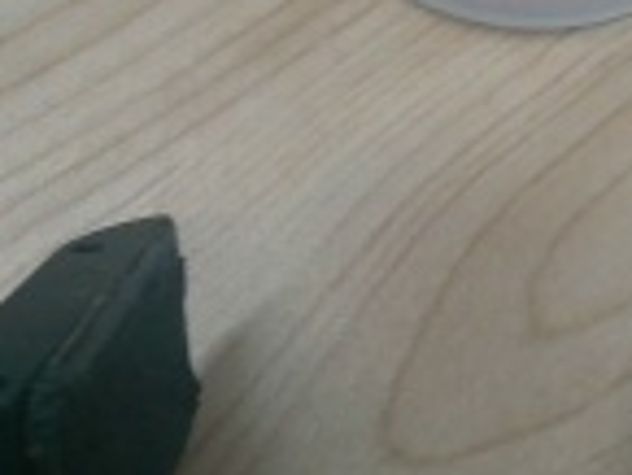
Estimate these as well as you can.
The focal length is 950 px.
(1) What's the z-distance of the spot at pixel (176,132) from the camera, in cm? A rough figure will do. Return JSON.
Solution: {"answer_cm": 12}
(2) camera to the spot at pixel (45,346) distance pls
In cm, please. A rough figure will do. Return JSON.
Solution: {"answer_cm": 7}
(3) How far away does the spot at pixel (590,263) sit from the point where this was shot, in cm? A rough figure will do. Return JSON.
Solution: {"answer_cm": 11}
(4) For this image, determine the depth of the spot at pixel (490,211). In cm, please. A rough figure will do. Return JSON.
Solution: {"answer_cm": 12}
(5) i need the depth for the spot at pixel (50,6)
In cm, please. A rough figure will do. Return JSON.
Solution: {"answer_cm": 13}
